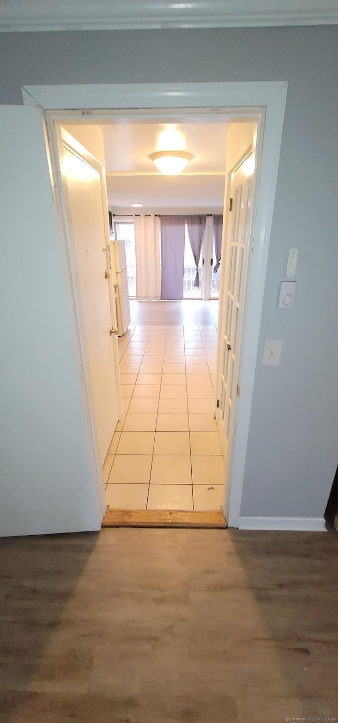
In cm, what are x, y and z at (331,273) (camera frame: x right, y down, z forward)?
(66, -36, 128)

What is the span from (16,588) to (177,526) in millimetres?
841

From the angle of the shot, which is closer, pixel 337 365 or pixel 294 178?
pixel 294 178

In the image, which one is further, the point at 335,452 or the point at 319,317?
the point at 335,452

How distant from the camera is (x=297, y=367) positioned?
143cm

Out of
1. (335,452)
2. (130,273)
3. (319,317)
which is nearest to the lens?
(319,317)

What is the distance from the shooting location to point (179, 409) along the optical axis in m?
2.97

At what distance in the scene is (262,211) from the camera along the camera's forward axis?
119 cm

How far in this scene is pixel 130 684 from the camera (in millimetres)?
1171

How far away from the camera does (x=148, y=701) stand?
3.71 ft

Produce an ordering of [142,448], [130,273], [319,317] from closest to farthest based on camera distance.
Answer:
[319,317]
[142,448]
[130,273]

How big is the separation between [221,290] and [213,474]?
4.61 ft

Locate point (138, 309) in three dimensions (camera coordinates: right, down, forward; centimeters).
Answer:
(-71, -119, 724)

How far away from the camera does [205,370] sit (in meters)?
3.83

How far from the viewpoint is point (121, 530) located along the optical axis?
1.79 m

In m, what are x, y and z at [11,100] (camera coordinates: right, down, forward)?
(-0.54, -0.89, 1.08)

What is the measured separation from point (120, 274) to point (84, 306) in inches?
131

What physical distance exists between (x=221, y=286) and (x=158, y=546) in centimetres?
186

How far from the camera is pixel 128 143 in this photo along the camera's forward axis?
225 centimetres

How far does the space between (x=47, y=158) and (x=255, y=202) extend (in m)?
0.77

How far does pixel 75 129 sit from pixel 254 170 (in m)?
0.96

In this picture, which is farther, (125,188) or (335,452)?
(125,188)

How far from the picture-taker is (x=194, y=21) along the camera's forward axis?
991mm
